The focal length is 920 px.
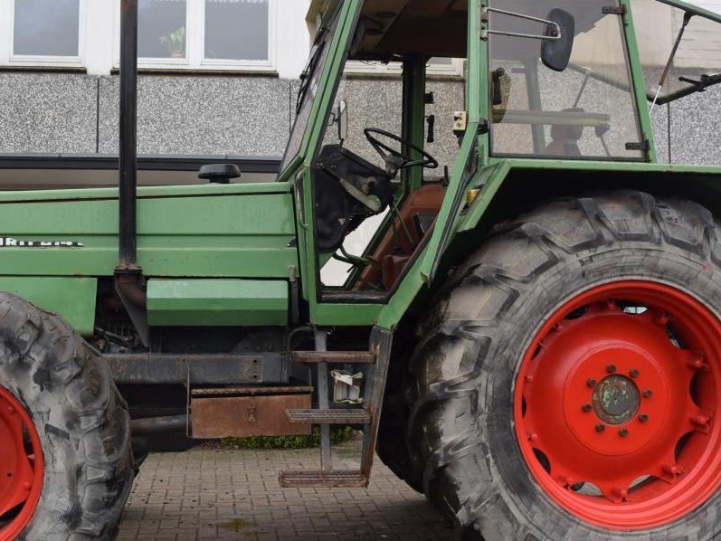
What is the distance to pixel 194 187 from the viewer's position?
4230 millimetres

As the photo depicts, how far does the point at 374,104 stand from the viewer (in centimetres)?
459

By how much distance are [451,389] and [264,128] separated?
23.0 feet

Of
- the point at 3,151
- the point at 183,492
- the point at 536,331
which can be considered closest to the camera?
the point at 536,331

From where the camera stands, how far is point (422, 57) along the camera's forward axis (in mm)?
4921

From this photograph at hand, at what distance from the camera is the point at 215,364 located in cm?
413

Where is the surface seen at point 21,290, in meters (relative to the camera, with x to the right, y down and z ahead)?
(-1.55, 0.09, 4.14)

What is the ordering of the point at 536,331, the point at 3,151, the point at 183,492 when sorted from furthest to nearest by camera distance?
the point at 3,151 > the point at 183,492 > the point at 536,331

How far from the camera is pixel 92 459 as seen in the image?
3.46 metres

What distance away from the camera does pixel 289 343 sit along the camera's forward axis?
4.19 meters

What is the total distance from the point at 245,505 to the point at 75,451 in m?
2.47

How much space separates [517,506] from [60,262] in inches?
88.9

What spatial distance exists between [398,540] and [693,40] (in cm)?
287

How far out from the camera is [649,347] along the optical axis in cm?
402

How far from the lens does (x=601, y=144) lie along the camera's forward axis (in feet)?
13.5

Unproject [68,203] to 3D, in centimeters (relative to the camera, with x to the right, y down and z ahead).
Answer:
(-135, -31, 419)

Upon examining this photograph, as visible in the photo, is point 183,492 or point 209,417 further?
point 183,492

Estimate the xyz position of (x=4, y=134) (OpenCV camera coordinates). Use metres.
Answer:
(-3.88, -1.48, 9.84)

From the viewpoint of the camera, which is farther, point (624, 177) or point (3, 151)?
point (3, 151)

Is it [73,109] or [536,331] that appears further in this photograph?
[73,109]

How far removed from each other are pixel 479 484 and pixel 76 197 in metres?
2.19

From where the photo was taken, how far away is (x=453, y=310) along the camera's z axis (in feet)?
12.0

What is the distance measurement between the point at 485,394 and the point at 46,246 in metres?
2.10
